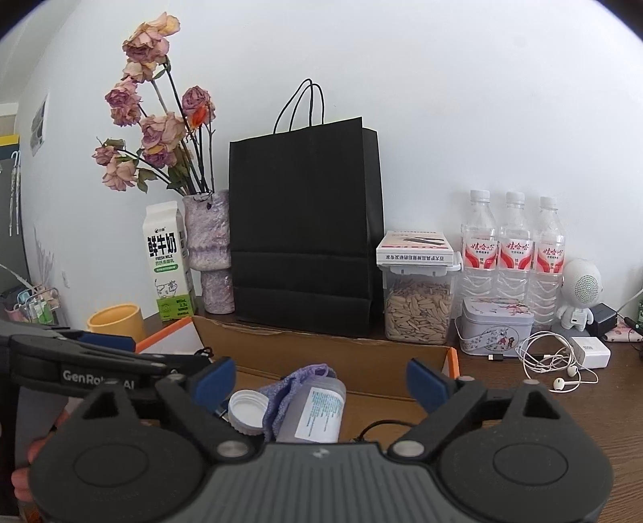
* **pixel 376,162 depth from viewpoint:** 432 millimeters
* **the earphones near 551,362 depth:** 311 millimeters
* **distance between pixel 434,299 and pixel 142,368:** 366 millimeters
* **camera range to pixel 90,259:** 964 millimeters
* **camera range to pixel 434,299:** 395 millimeters
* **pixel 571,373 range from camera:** 275 millimeters
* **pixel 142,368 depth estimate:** 120 millimeters
